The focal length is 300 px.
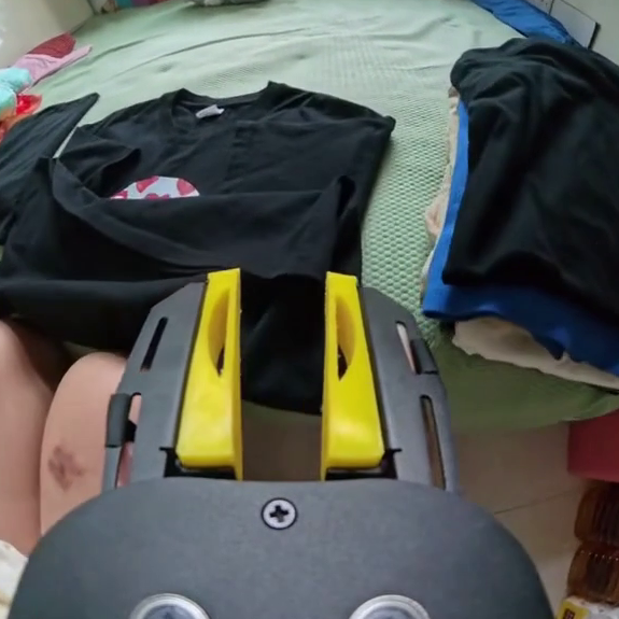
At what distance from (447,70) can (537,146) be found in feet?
1.330

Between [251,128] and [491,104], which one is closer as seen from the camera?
[491,104]

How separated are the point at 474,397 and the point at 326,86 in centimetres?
46.7

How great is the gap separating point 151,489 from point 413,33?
87.8cm

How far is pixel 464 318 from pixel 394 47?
0.612 m

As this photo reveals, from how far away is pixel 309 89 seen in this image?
390 millimetres

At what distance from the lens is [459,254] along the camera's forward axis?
0.534ft

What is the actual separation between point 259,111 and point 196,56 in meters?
0.352

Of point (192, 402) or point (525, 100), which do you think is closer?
point (192, 402)

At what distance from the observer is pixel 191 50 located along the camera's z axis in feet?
1.668

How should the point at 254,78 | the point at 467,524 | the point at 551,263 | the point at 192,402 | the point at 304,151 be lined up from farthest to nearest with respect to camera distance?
the point at 254,78 > the point at 304,151 > the point at 551,263 > the point at 192,402 > the point at 467,524

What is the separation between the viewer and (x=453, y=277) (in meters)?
0.167

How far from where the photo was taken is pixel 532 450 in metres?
0.614

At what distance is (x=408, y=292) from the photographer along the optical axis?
0.260m

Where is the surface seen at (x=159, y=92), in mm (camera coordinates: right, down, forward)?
(-275, -400, 422)

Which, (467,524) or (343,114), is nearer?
(467,524)

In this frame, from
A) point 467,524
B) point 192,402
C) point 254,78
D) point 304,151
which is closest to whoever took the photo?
point 467,524

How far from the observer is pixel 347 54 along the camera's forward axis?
443 mm

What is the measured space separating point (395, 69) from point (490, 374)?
499mm

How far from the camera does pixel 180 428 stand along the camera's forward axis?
0.064 m

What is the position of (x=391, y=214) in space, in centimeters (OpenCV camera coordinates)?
(8.4, -9.5, 29.0)

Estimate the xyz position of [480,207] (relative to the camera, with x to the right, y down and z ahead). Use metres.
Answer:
(0.104, -0.059, 0.158)

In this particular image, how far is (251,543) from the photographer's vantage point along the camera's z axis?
0.043 meters
